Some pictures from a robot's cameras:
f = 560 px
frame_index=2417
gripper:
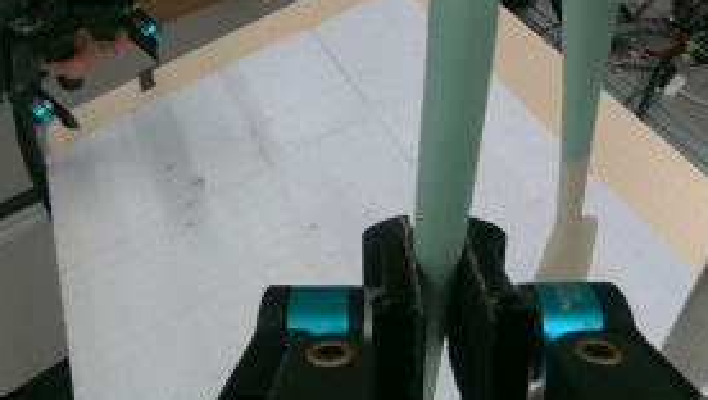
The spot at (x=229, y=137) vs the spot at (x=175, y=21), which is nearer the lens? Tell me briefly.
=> The spot at (x=229, y=137), by the look of it.
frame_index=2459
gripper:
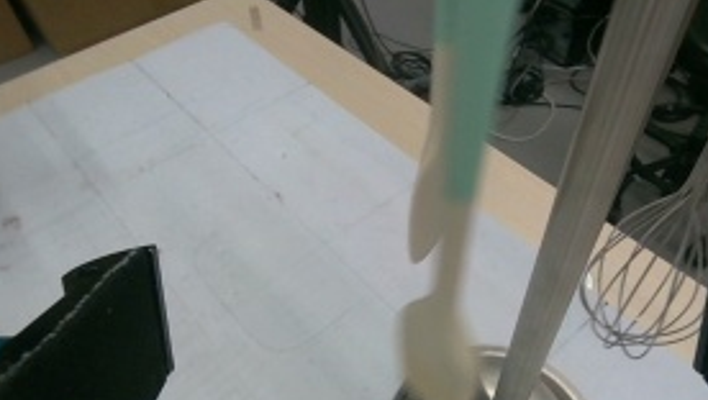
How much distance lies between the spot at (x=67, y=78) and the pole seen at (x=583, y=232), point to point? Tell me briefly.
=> I'd say 69.8 centimeters.
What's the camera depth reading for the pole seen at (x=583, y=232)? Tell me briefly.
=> Estimated at 18.7 centimeters.
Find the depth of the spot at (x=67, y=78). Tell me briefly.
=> Depth: 71.2 centimeters.
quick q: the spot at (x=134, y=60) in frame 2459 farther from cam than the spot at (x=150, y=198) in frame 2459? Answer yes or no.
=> yes
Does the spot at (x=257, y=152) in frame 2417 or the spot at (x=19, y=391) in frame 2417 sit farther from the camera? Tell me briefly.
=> That's the spot at (x=19, y=391) in frame 2417.
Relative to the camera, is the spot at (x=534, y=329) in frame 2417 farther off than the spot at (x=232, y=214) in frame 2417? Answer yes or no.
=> no
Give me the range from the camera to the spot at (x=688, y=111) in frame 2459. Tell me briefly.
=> 141.3 centimeters from the camera.
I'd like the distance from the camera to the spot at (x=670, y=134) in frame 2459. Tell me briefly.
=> 132.3 centimeters.
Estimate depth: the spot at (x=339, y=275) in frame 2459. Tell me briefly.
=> It's roughly 46.7 centimeters from the lens.
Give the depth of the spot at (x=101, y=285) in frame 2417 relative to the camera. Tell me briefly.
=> Its depth is about 56.0 centimeters.
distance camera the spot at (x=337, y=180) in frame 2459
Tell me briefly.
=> The camera is 54.4 centimeters from the spot at (x=337, y=180) in frame 2459.
